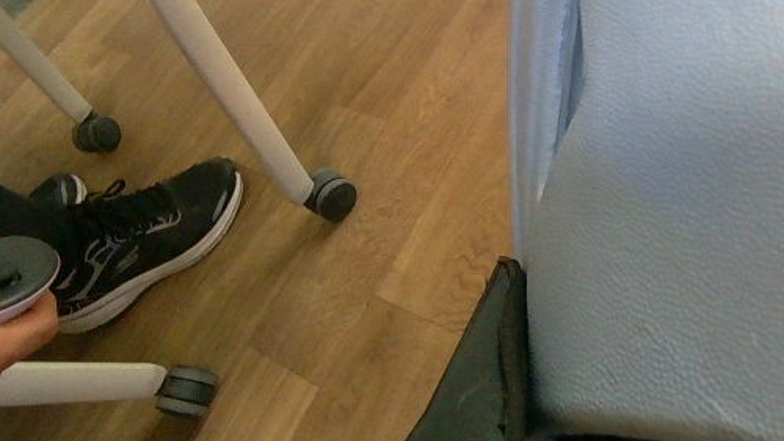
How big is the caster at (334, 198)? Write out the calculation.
Physical size ≈ 5.3 cm
Opposite edges: (313, 185), (352, 209)
Apparent size = √((352 − 313)² + (209 − 185)²) = 46 px
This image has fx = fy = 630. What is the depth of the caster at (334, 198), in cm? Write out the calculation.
Depth = focal length × physical size / apparent size = 630 × 5.3 / 46 = 72.6 cm
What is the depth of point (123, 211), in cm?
73.8
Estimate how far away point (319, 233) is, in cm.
72.1
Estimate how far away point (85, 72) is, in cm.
107.0
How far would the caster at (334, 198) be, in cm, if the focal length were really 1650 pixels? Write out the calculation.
Depth = focal length × physical size / apparent size = 1650 × 5.3 / 46 = 190.1 cm
